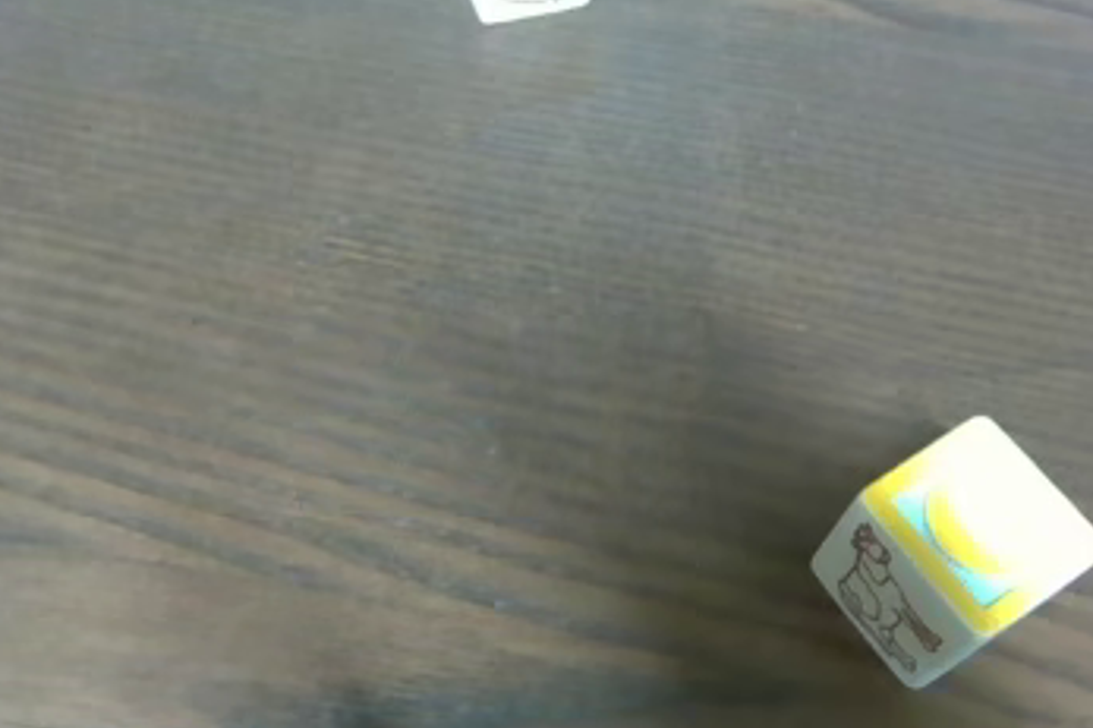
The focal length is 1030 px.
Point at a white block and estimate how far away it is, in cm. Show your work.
Location: (959, 543)
Edge pixels: (854, 620), (1045, 477)
Size in pixels = √((1045 - 854)² + (620 - 477)²) = 239 px
Physical size ≈ 4.0 cm
Depth = focal length × physical size / size in pixels = 1030 × 4.0 / 239 = 17.2 cm
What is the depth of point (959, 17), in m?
0.266
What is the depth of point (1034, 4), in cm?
26.8
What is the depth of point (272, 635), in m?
0.188
